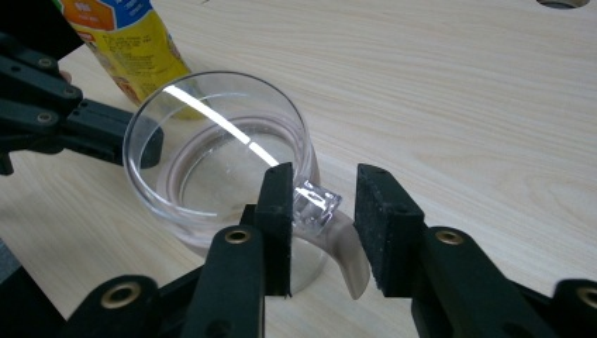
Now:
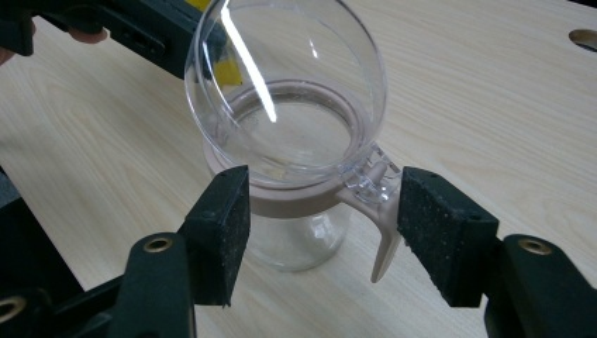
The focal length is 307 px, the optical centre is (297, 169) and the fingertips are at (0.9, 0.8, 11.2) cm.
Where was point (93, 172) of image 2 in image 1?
[85, 230]
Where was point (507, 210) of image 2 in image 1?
[489, 195]
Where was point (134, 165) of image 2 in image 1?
[122, 216]
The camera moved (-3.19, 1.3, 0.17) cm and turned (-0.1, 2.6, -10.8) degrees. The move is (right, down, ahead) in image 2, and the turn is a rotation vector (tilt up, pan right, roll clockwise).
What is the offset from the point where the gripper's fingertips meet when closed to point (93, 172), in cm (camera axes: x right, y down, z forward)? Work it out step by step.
Match in image 1: (85, 230)
Lens distortion: small
With the camera's turn undone = (85, 230) rotated by (0.1, -2.6, 10.8) degrees = (56, 188)
Parallax in x = 56 - 93 = -37 px
Pixels from centre = 56 - 297 = -241 px
Depth = (focal length * move right - pixels from centre * move ahead) / parallax = (307 * (-3.19) - (-241) * 0.17) / (-37) = (-979.33 - (-40.97)) / (-37) = -938.36 / (-37) = 25.4 cm
Right of the camera ≈ -17.1 cm
Down from the camera ≈ 0.2 cm
From the fingertips = (right, down, depth) - fingertips = (-17.1, 0.2, 25.4) - (0.9, 0.8, 11.2) = (-18.0, -0.6, 14.2) cm
Between the fingers? no
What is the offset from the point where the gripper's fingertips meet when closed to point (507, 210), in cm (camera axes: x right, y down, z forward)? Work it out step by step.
Match in image 1: (489, 195)
Lens distortion: small
With the camera's turn undone = (489, 195) rotated by (0.1, -2.6, 10.8) degrees = (462, 227)
Parallax in x = 462 - 507 = -45 px
Pixels from centre = 462 - 297 = 165 px
Depth = (focal length * move right - pixels from centre * move ahead) / parallax = (307 * (-3.19) - 165 * 0.17) / (-45) = (-979.33 - 28.05) / (-45) = -1007.38 / (-45) = 22.4 cm
Right of the camera ≈ 15.5 cm
Down from the camera ≈ 3.0 cm
From the fingertips = (right, down, depth) - fingertips = (15.5, 3.0, 22.4) - (0.9, 0.8, 11.2) = (14.6, 2.2, 11.2) cm
Between the fingers? no
